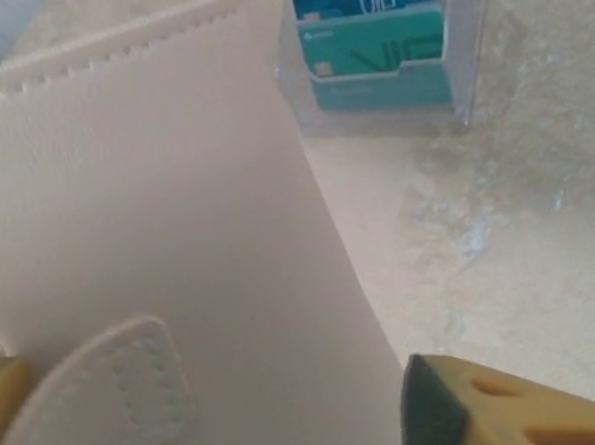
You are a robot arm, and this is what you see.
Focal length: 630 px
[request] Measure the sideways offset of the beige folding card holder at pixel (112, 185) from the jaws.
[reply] 15 mm left
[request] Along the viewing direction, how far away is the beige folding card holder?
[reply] 88 mm
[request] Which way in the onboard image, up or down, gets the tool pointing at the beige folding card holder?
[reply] up
